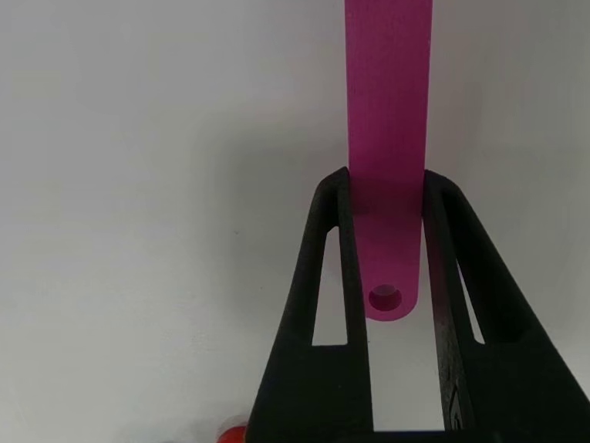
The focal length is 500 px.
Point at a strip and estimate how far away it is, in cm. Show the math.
Pixel: (387, 49)
Edges: (348, 127), (426, 127)
Apparent size = 426 − 348 = 78 px
Real size ≈ 1.7 cm
Distance = focal length × real size / apparent size = 500 × 1.7 / 78 = 10.9 cm
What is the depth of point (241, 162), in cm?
14.6
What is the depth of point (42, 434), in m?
0.161
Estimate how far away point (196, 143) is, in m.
0.147
